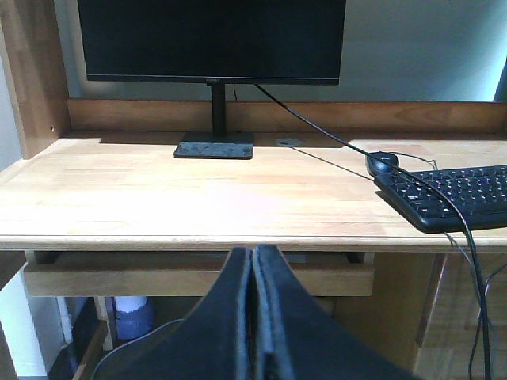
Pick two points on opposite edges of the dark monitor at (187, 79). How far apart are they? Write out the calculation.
Real span: about 53.4 cm
Edge pixels: (87, 79), (338, 79)
Apparent span = 338 - 87 = 251 px
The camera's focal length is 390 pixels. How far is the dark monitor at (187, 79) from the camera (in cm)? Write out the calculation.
Distance = focal length * real span / apparent span = 390 * 53.4 / 251 = 83.0 cm
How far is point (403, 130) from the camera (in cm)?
105.8
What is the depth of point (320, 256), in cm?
61.5
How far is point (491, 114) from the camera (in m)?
1.049
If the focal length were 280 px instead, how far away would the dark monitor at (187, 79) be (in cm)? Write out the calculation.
Distance = focal length * real span / apparent span = 280 * 53.4 / 251 = 59.6 cm
